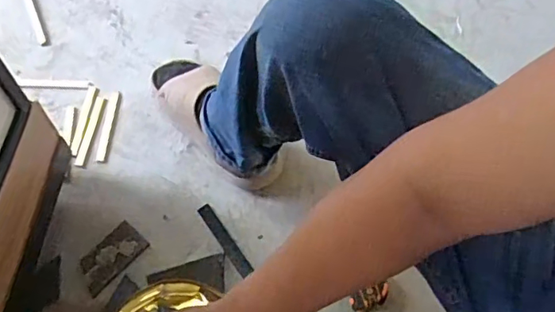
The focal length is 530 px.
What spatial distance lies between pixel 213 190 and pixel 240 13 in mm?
401

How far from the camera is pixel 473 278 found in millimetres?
445

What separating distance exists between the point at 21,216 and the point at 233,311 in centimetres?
43.0

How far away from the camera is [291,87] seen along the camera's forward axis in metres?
0.441

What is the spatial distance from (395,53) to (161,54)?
65.4cm

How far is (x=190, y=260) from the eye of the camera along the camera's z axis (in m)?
0.818

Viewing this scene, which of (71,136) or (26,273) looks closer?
(26,273)

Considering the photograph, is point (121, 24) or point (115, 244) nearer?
point (115, 244)

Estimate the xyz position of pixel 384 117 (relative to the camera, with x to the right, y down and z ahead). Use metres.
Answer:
(0.086, -0.031, 0.423)

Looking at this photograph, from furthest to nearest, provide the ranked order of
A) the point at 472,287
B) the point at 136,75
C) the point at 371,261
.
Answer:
the point at 136,75, the point at 472,287, the point at 371,261

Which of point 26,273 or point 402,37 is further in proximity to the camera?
point 26,273

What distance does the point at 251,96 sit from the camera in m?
0.565

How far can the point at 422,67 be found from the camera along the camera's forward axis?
16.63 inches

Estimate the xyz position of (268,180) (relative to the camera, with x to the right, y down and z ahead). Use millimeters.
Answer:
(-14, 39, 855)

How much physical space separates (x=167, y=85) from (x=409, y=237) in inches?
23.67

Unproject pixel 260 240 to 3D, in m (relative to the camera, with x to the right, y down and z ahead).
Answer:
(-0.028, 0.133, 0.833)

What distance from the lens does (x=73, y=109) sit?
0.914m

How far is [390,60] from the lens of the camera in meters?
0.415

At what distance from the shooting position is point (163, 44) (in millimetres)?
989

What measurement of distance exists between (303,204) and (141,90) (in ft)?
1.189

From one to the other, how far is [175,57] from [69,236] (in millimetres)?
368

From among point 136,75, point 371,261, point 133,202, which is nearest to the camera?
point 371,261

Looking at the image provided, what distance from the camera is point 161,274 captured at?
797 millimetres
